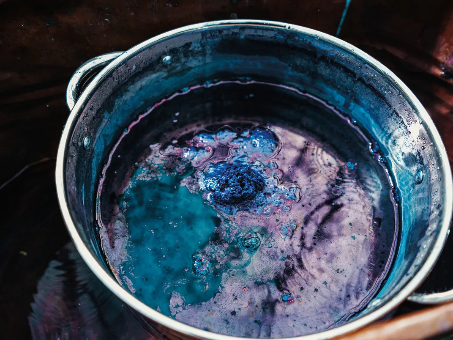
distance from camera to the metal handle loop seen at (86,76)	17.4 inches.
